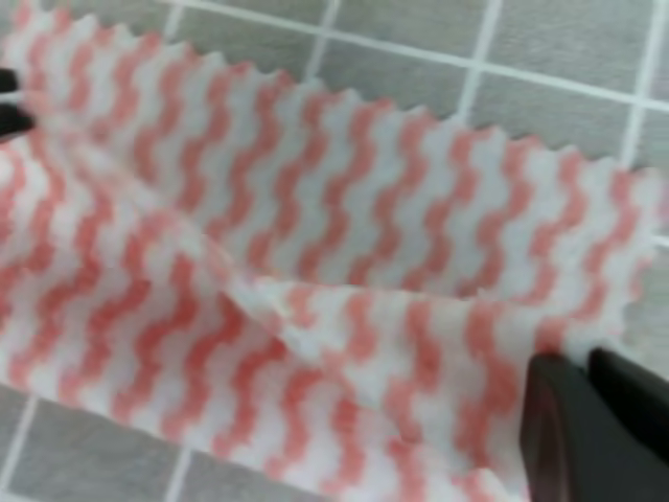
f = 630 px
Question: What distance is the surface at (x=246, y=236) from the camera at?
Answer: 18.4 cm.

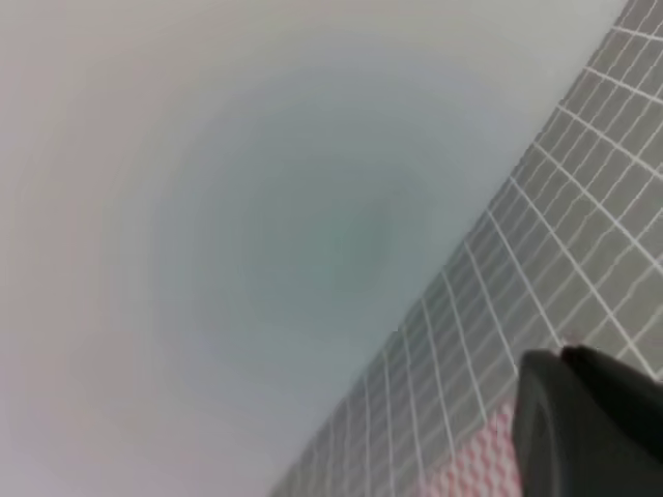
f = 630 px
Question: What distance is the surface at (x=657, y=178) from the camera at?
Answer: 45.7 cm.

